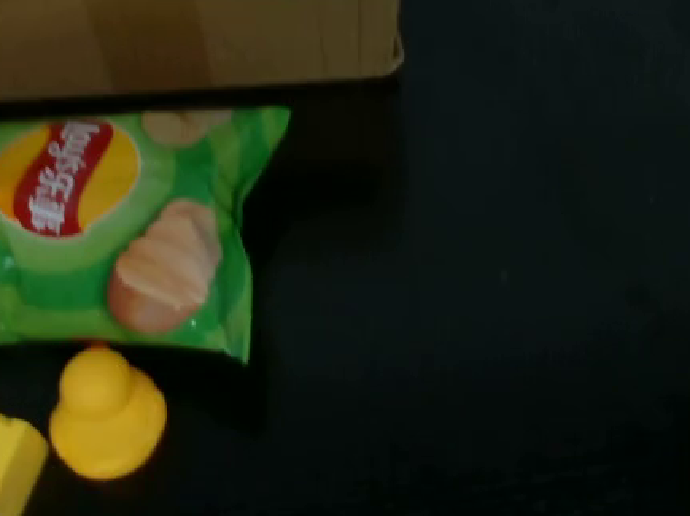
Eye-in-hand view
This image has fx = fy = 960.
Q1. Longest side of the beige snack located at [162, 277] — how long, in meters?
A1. ~0.055 m.

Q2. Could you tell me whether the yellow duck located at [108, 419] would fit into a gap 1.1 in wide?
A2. No.

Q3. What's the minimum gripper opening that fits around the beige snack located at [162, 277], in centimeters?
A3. ~3.9 cm.

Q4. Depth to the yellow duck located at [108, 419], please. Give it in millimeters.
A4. ~398 mm.

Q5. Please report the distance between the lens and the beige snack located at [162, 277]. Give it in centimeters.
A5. ~39.2 cm.

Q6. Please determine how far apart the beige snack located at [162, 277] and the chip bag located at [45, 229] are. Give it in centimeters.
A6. ~5.4 cm.

